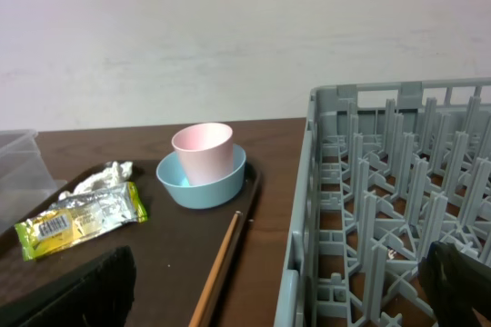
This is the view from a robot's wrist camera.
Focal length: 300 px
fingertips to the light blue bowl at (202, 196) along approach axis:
0.238 m.
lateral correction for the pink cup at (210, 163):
Left.
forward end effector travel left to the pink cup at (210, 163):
0.246 m.
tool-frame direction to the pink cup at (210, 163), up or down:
Down.
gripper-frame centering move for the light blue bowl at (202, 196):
0.089 m to the left / 0.116 m down.
